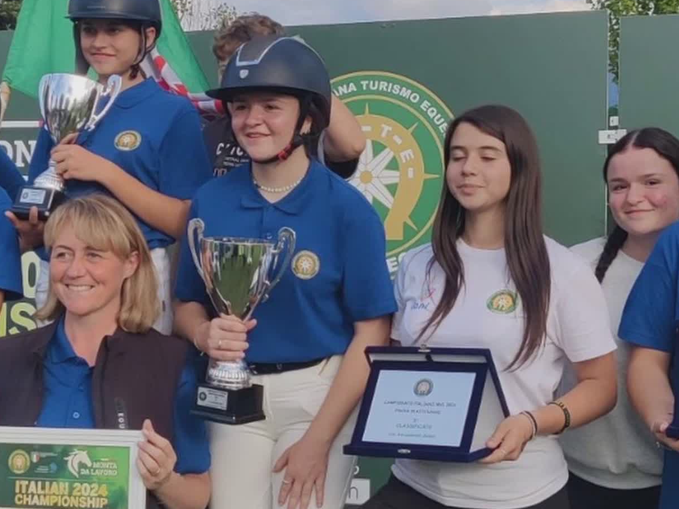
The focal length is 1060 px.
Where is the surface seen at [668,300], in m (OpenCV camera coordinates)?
(0.89, 0.12, 2.88)

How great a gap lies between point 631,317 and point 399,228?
199 centimetres

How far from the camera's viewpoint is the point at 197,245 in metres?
3.01

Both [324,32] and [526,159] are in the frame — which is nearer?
[526,159]

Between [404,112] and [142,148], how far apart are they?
176 cm

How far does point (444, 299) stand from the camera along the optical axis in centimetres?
290

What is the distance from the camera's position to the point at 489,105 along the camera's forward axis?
3.05 metres

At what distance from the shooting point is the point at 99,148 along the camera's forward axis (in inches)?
134

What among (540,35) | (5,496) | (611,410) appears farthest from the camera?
(540,35)

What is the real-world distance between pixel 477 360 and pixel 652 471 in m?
0.89

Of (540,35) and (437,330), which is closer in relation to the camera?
(437,330)

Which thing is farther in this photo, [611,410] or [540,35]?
[540,35]

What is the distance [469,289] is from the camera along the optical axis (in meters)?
2.91

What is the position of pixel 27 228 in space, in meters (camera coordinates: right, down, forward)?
(-0.97, -0.08, 3.24)

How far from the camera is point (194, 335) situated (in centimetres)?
306

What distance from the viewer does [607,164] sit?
3.53m

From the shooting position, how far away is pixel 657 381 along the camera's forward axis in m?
2.87

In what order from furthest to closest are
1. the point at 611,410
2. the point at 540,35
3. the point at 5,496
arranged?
the point at 540,35 → the point at 611,410 → the point at 5,496

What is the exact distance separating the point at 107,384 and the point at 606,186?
2628mm

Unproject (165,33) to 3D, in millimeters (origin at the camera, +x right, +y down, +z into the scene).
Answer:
(-834, -1060, 5042)

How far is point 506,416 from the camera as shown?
9.00 feet

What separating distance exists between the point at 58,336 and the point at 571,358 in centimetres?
139

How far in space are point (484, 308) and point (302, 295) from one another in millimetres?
515
